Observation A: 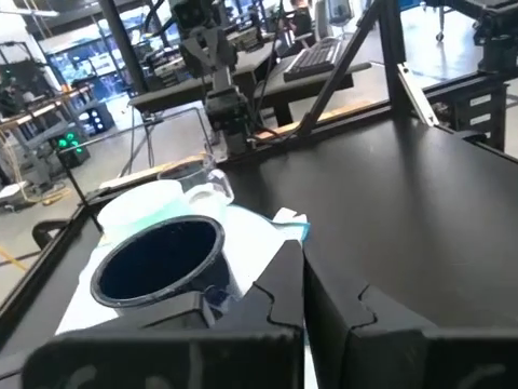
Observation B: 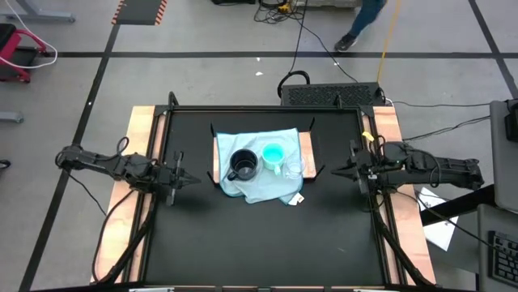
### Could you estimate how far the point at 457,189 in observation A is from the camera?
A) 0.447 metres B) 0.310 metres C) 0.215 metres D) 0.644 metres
A

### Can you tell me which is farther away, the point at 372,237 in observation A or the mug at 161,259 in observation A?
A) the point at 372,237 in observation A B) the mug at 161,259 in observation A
A

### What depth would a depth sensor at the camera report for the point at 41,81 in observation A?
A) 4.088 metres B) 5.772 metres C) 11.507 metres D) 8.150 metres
A

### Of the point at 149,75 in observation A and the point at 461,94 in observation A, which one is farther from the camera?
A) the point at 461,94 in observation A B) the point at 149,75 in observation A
B

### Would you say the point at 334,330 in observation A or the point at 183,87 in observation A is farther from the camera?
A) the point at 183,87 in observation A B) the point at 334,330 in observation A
A

